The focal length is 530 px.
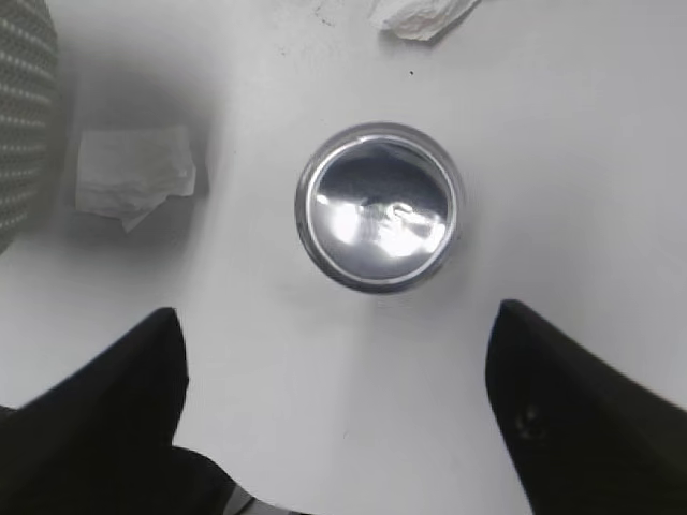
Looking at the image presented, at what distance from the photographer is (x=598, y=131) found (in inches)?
11.85

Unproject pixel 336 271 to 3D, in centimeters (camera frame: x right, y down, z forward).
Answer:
(-0.3, 1.1, 17.6)

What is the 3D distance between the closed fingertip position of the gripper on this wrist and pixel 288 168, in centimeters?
20.5

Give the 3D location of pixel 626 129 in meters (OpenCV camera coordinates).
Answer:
(0.158, -0.061, 0.300)

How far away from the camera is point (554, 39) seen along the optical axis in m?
0.30

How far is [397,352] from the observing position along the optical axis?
32.1cm

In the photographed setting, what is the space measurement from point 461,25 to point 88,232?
0.25m

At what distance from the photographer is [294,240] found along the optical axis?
1.037ft

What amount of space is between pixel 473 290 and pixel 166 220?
18.9 cm

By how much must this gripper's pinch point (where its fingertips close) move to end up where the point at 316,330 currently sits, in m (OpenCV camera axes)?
(-0.017, 0.032, 0.201)

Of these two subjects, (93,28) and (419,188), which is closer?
(419,188)

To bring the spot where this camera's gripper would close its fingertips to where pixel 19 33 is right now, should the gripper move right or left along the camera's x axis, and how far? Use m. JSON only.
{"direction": "left", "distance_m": 0.128}

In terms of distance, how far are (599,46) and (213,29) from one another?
0.22 m

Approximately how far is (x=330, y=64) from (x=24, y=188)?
0.17 m

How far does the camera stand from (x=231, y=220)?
0.32 meters

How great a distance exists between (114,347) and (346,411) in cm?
24.7

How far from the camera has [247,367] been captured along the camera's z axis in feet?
1.07

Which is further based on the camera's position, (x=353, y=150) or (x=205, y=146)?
(x=205, y=146)

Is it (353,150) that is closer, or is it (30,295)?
(353,150)

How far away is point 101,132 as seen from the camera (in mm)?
308

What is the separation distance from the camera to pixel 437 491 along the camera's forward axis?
329mm

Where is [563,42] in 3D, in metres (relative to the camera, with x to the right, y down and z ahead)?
(0.121, -0.109, 0.297)

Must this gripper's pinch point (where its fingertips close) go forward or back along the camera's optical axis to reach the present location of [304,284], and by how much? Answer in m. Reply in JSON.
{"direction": "forward", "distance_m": 0.198}

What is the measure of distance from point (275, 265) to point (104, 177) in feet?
0.35

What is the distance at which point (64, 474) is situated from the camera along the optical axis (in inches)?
2.78
